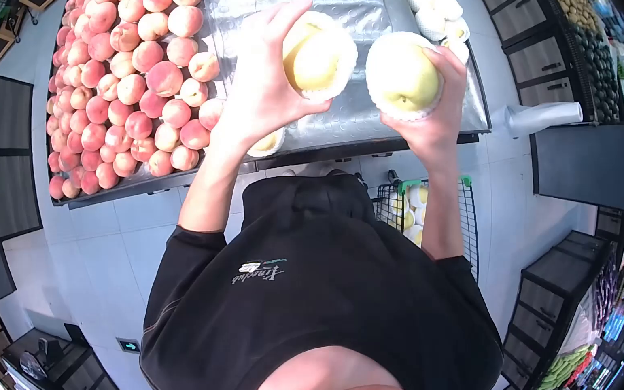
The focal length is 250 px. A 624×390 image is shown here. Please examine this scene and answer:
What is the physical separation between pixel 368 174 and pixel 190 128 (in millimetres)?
1260

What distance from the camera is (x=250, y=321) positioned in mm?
211

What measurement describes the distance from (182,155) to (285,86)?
43.1cm

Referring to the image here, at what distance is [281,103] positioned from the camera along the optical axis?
22.9 centimetres

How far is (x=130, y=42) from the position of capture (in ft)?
1.237

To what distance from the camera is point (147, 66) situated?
41.8 centimetres

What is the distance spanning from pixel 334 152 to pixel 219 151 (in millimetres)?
510

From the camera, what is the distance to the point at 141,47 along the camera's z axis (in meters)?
0.386

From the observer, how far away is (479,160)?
5.974 ft

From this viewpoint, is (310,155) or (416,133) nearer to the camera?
(416,133)

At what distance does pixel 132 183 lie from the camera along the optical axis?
22.41 inches

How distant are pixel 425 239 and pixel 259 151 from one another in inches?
15.49

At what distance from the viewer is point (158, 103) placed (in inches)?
19.00

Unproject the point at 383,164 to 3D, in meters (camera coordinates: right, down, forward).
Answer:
(0.483, -0.204, 1.627)

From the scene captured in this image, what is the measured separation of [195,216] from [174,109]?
306mm

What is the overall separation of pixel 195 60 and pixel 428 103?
1.521 feet

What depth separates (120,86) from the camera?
0.424 m

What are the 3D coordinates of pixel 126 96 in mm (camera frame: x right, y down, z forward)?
(-429, -234, 429)

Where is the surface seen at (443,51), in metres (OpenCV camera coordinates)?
(0.152, -0.158, 0.216)
